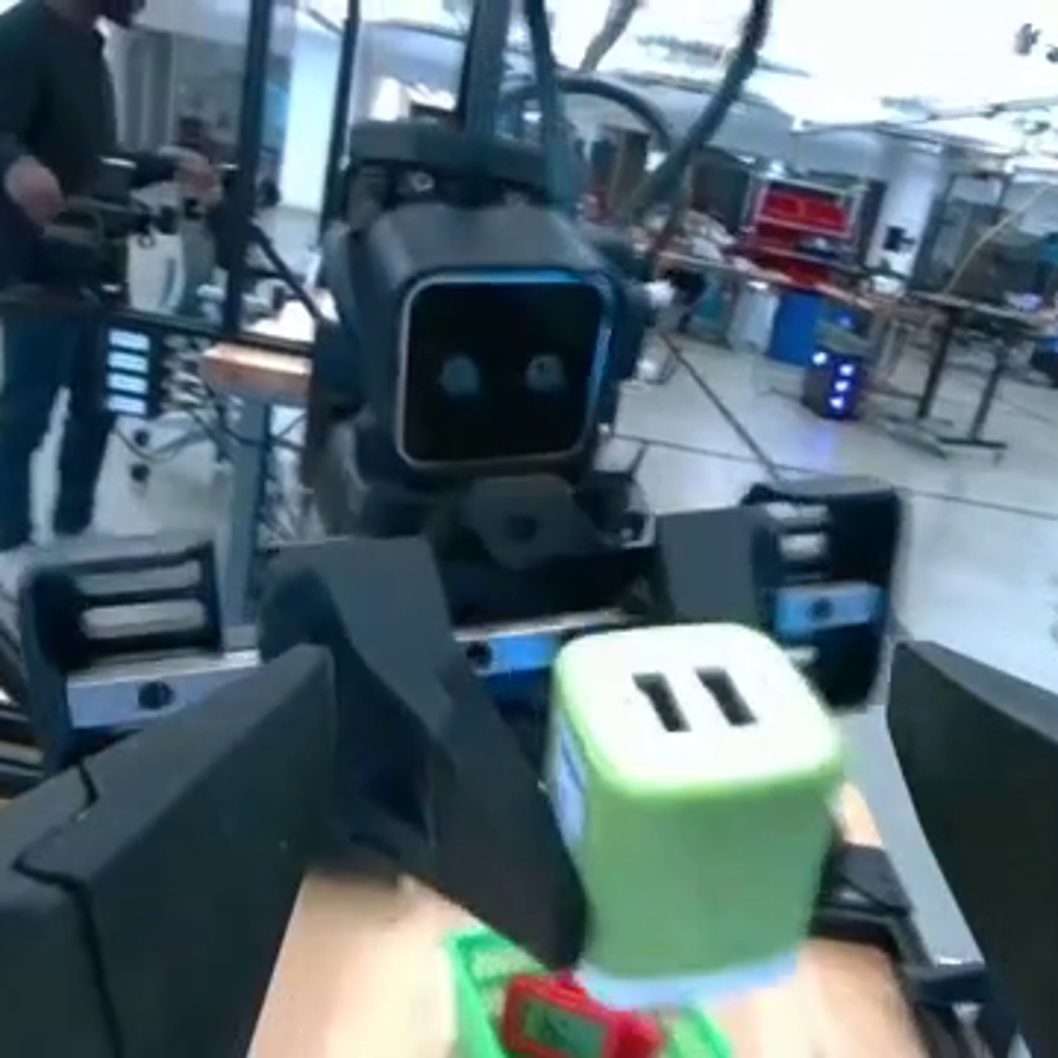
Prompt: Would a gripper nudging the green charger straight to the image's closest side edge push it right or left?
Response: Right

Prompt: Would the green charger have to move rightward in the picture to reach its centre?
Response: No

